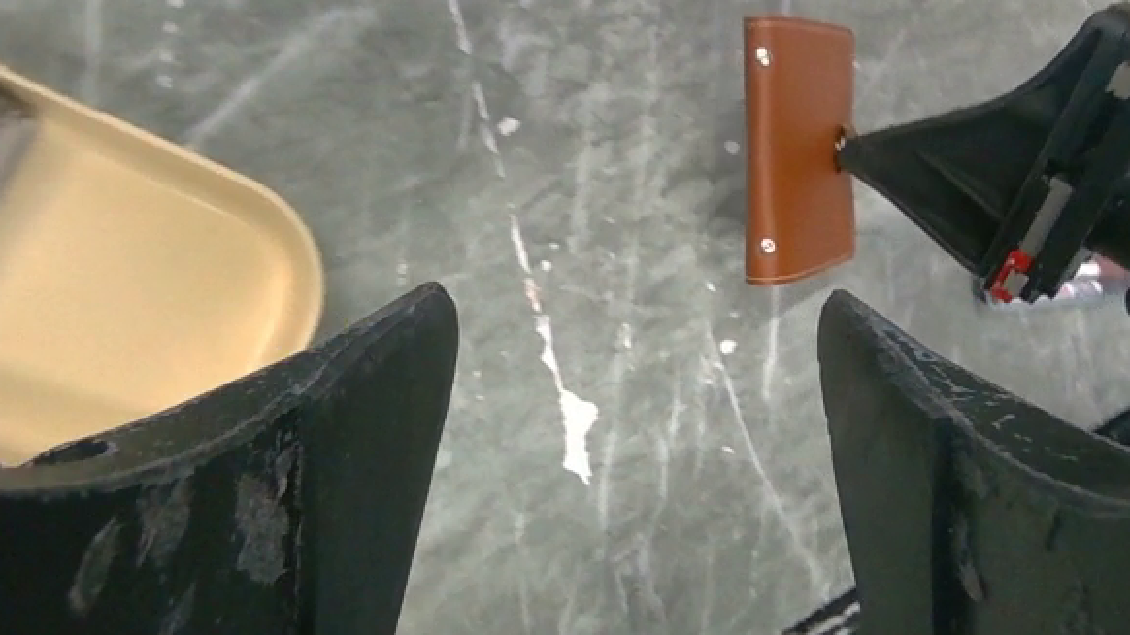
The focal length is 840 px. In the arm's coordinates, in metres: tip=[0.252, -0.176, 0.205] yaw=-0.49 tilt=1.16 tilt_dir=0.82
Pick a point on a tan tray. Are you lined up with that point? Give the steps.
Tan tray: at (134, 290)
Going straight down, the gripper lands at: (387, 330)
Offset right in the picture ≈ -0.083 m
Offset up in the picture ≈ 0.010 m
Picture right, in the arm's axes = (cos(yaw), sin(yaw)) = (cos(-0.49), sin(-0.49)) = (0.882, -0.471)
Picture up, in the arm's axes = (-sin(yaw), cos(yaw)) = (0.471, 0.882)
Move = offset right × picture right + offset up × picture up = -0.083 × (0.882, -0.471) + 0.010 × (0.471, 0.882) = (-0.068, 0.048) m
New position = tip + move = (0.252, -0.176) + (-0.068, 0.048) = (0.184, -0.128) m
Length of the move = √((-0.068)² + 0.048²) = 0.083 m
Lined up (within 0.02 m)? 0.083 ≥ 0.02, so no
